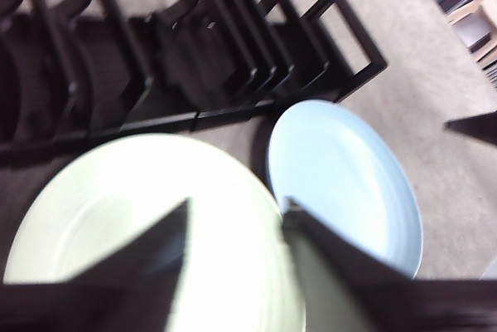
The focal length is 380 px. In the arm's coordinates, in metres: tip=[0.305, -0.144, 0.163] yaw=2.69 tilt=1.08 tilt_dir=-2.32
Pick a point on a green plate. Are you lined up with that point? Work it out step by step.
Green plate: at (117, 207)
Spot straight below the gripper: (120, 302)
Offset right in the image ≈ -0.016 m
Offset up in the image ≈ 0.058 m
Image right, in the arm's axes = (cos(yaw), sin(yaw)) = (cos(2.69), sin(2.69)) = (-0.900, 0.436)
Image up, in the arm's axes = (-sin(yaw), cos(yaw)) = (-0.436, -0.900)
Move = offset right × image right + offset up × image up = -0.016 × (-0.900, 0.436) + 0.058 × (-0.436, -0.900) = (-0.011, -0.059) m
New position = tip + move = (0.305, -0.144) + (-0.011, -0.059) = (0.294, -0.203) m
Distance to move = √((-0.011)² + (-0.059)²) = 0.060 m
Lined up (within 0.02 m)? 0.060 ≥ 0.02, so no
